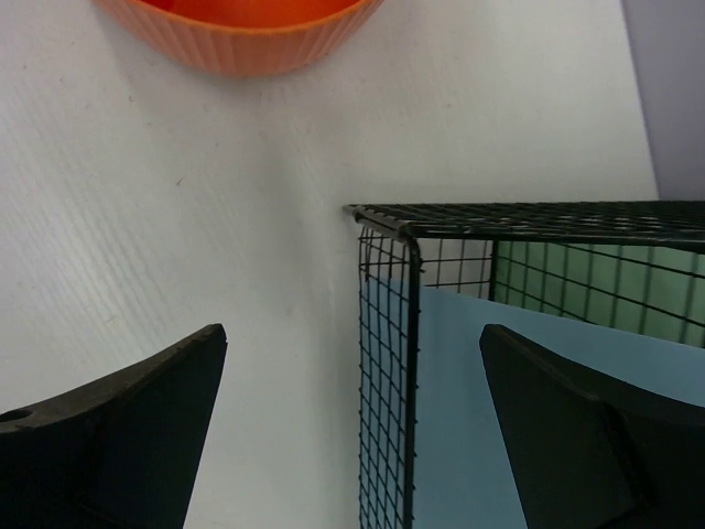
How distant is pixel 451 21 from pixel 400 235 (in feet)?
0.524

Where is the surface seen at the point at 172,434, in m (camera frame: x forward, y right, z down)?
(0.107, -0.046, 0.042)

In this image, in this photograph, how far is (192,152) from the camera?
0.712 ft

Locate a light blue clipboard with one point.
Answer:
(457, 409)

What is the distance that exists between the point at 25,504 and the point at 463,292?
238 millimetres

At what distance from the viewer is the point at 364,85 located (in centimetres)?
23.0

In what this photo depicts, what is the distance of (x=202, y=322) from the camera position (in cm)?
23.6

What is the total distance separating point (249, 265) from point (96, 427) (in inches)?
6.38

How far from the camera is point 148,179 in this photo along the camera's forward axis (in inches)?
8.46

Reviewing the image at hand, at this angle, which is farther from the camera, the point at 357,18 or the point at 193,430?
the point at 357,18

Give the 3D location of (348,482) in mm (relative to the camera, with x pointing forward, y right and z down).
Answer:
(278, -6, 139)

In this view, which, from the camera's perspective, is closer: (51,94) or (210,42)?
(210,42)

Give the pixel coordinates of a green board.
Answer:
(595, 274)

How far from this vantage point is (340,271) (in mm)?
248

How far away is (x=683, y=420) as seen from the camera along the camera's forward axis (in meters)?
0.064

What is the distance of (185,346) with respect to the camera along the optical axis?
0.120 metres

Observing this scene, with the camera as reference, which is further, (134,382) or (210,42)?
(210,42)

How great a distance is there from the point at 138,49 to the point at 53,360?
16.2 cm

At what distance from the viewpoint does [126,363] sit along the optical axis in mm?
230
